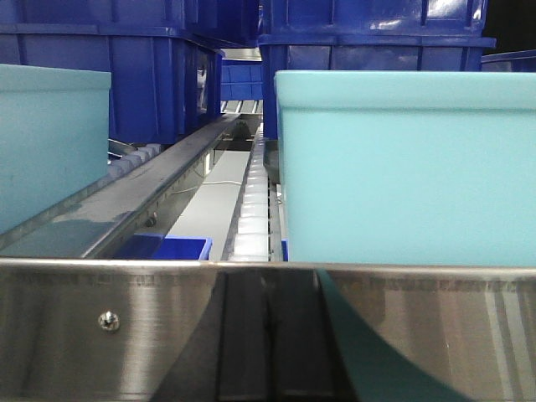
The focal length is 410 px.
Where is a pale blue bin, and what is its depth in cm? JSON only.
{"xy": [53, 108], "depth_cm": 34.7}
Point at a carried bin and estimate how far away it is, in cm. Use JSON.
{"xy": [164, 95], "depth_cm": 61.6}
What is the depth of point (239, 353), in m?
0.08
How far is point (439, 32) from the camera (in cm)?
60.3
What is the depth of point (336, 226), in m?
0.25
